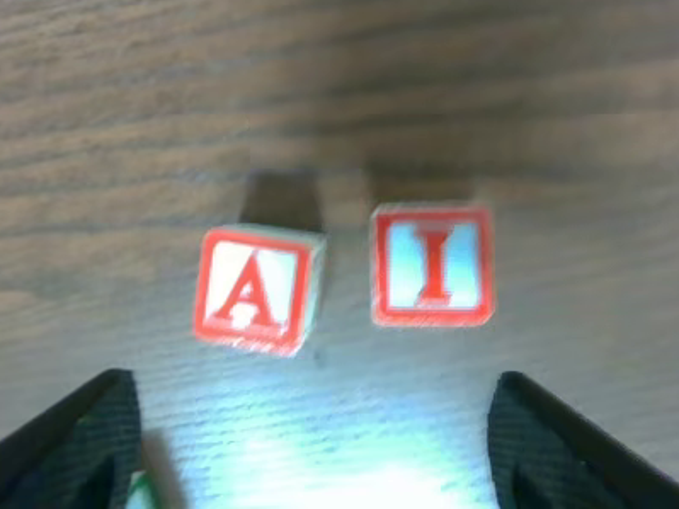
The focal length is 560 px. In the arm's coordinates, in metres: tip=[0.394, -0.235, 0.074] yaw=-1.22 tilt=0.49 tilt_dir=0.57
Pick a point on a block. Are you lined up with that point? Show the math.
Block: at (431, 239)
Spot straight below the gripper: (335, 314)
Offset right in the picture ≈ 0.026 m
Offset up in the picture ≈ 0.025 m
Picture right, in the arm's axes = (cos(yaw), sin(yaw)) = (cos(-1.22), sin(-1.22)) = (0.344, -0.939)
Picture up, in the arm's axes = (-sin(yaw), cos(yaw)) = (0.939, 0.344)
Move = offset right × picture right + offset up × picture up = 0.026 × (0.344, -0.939) + 0.025 × (0.939, 0.344) = (0.032, -0.016) m
Goal = tip + move = (0.394, -0.235) + (0.032, -0.016) = (0.426, -0.251) m
Length of the move = √(0.032² + (-0.016)²) = 0.036 m
Lined up (within 0.02 m)? 0.036 ≥ 0.02, so no
